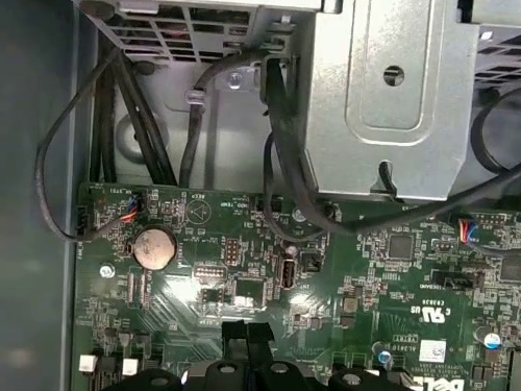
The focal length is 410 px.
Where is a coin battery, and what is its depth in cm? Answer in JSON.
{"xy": [153, 246], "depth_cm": 20.4}
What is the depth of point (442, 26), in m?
0.12
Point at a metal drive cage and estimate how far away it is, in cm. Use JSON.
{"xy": [390, 62], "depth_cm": 12.1}
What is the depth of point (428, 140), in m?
0.12
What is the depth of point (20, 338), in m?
0.16
